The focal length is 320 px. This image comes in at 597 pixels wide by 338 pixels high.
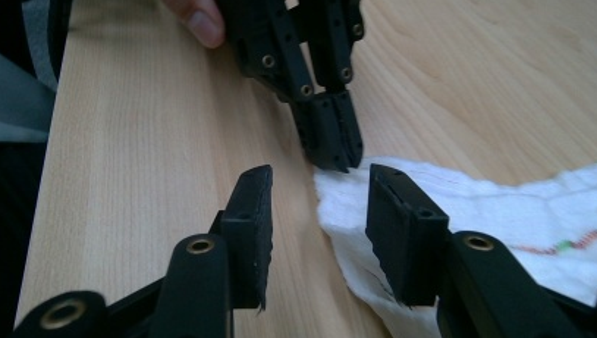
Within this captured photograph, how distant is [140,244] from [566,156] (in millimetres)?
265

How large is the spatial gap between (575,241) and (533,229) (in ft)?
0.079

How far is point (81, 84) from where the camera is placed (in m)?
0.189

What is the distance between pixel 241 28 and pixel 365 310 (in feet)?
0.438

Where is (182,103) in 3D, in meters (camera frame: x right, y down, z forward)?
(-0.070, -0.040, 0.192)

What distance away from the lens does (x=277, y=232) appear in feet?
0.515

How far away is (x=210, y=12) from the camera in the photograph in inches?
5.10

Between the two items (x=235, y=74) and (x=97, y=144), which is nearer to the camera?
(x=97, y=144)

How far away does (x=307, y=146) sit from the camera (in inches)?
6.57

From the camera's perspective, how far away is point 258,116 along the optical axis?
19.5cm

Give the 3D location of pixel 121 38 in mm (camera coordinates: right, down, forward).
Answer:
(-122, -89, 215)

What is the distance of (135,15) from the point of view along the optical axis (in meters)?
0.231

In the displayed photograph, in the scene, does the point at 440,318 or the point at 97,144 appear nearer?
the point at 440,318

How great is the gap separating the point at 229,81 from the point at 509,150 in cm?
18.9

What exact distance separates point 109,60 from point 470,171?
238 millimetres

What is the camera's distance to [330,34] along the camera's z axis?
0.149m

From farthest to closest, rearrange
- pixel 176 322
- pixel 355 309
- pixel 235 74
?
pixel 235 74, pixel 355 309, pixel 176 322

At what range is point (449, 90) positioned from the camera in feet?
0.771

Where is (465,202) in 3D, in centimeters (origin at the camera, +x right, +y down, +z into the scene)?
(9.0, 1.8, 17.2)

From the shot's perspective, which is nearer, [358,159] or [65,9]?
[358,159]

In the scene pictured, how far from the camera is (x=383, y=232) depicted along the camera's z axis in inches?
3.50

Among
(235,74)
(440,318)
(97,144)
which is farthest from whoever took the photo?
(235,74)

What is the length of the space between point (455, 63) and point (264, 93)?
158 millimetres
